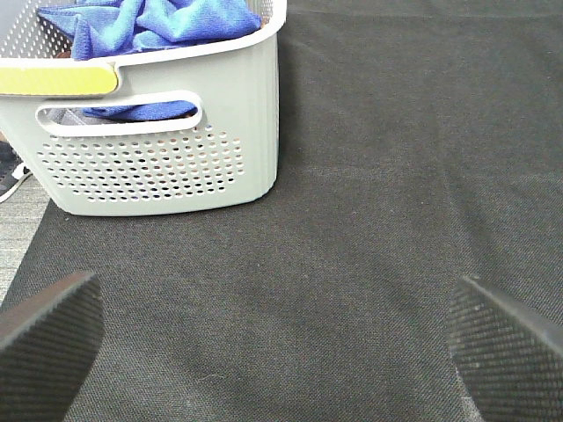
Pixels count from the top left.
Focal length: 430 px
> I'm trying to tell which is farther from the camera, the yellow strip seen at <58, 79> or the black cloth seen at <396, 177>.
black cloth
> is the point at <364, 409> further away than 30 inches from cam
no
> need distance the towel seen at <149, 22> to the pale grey basket seen at <158, 167>
In inches, please. Leave out the unit.
8.6
